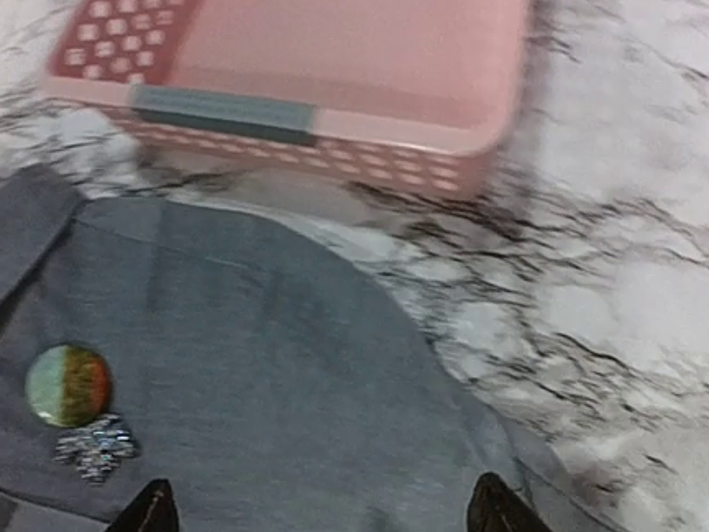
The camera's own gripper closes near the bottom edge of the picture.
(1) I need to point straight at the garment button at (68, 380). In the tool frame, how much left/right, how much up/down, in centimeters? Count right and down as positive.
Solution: -12.6, 9.6
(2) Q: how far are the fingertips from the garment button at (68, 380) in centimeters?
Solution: 21.1
